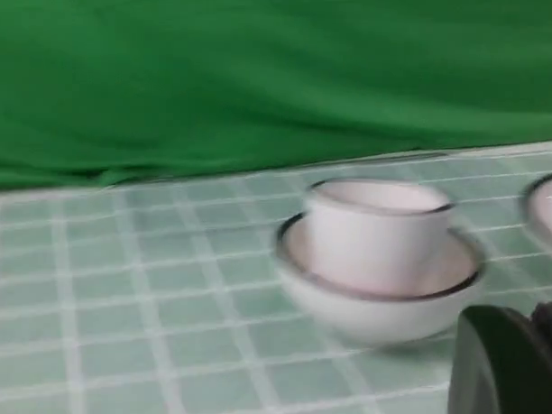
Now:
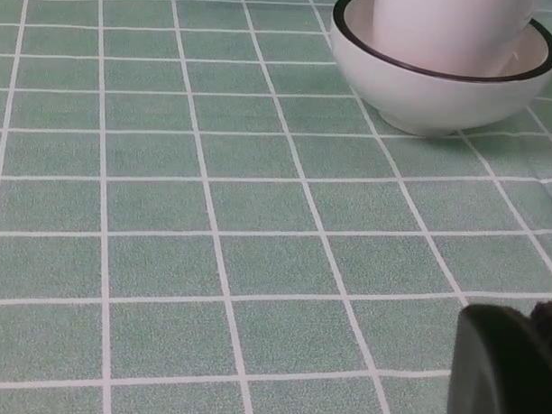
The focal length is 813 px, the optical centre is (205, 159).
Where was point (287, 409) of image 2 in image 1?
out of view
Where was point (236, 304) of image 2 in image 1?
out of view
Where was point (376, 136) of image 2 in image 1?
[335, 355]
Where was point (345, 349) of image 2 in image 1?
out of view
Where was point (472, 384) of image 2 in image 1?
on the gripper
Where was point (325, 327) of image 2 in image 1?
out of view
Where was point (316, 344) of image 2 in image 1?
out of view
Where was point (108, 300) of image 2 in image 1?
out of view
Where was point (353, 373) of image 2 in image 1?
out of view
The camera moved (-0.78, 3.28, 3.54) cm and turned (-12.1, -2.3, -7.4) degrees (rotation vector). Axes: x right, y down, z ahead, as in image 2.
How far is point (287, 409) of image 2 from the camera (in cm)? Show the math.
Same point in image 1: out of view, so can't triangulate
Depth by eye ≈ 27.4 cm
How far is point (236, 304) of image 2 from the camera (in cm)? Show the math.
Same point in image 1: out of view, so can't triangulate
Depth by eye ≈ 31.2 cm
